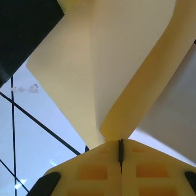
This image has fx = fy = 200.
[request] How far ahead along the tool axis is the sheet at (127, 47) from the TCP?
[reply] The sheet at (127, 47) is 2.4 cm ahead.
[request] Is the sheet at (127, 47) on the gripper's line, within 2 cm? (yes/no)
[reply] no
